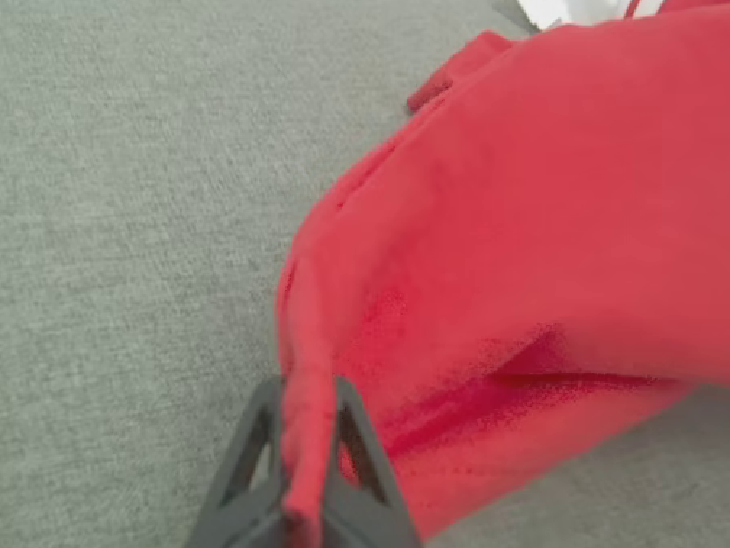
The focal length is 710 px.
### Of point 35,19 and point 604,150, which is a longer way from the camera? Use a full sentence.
When point 35,19 and point 604,150 are compared by camera distance, the farther is point 35,19.

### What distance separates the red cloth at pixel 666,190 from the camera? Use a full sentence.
The distance between the camera and the red cloth at pixel 666,190 comes out to 0.160 m.

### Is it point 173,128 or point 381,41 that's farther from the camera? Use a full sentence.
Checking point 173,128 against point 381,41, the farther from the camera turns out to be point 381,41.

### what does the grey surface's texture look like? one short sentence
It has a fine, mottled weave like woven fabric.

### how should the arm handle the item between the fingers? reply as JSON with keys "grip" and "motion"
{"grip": "keep the fingers closed on the pinched edge", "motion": "lift slowly so the soft material doesn't slip or bunch up"}

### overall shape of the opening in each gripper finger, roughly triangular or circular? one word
Triangular

